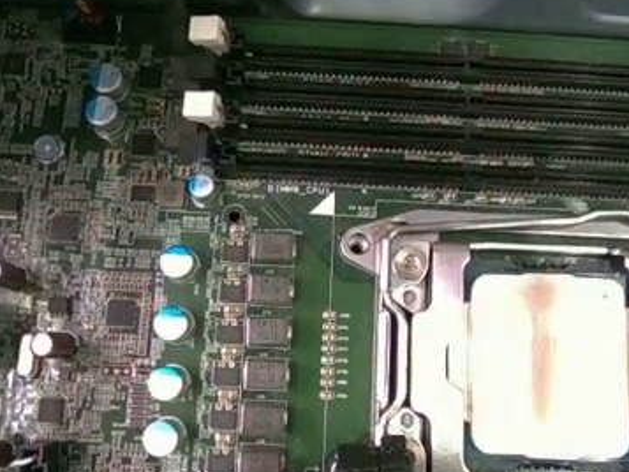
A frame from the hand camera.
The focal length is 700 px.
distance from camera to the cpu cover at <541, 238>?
179 millimeters
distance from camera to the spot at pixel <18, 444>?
169 millimeters
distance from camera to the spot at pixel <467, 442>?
168 millimeters
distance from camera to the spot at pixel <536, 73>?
186 millimeters
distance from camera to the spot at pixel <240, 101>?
178 millimeters
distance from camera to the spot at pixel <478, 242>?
179 millimeters
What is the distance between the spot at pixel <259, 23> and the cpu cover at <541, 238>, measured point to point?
95 millimeters
